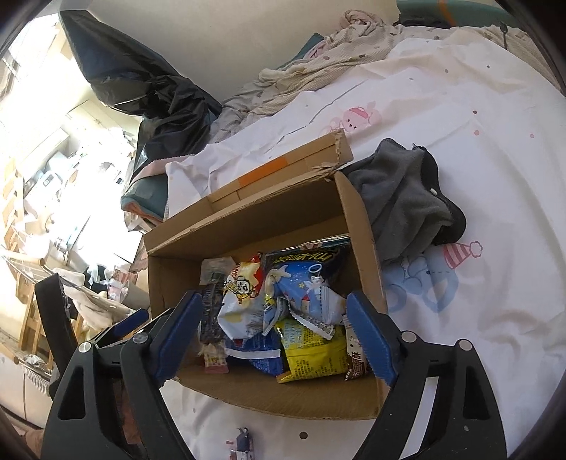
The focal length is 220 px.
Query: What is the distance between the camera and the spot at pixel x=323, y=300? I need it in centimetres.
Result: Approximately 17.5 centimetres
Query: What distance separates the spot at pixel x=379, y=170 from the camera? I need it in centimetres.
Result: Approximately 23.9 centimetres
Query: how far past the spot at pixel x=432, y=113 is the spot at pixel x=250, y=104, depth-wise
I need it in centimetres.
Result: Approximately 71.5 centimetres
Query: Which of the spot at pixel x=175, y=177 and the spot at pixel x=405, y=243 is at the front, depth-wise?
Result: The spot at pixel x=405, y=243
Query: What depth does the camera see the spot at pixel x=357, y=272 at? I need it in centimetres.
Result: Approximately 21.6 centimetres
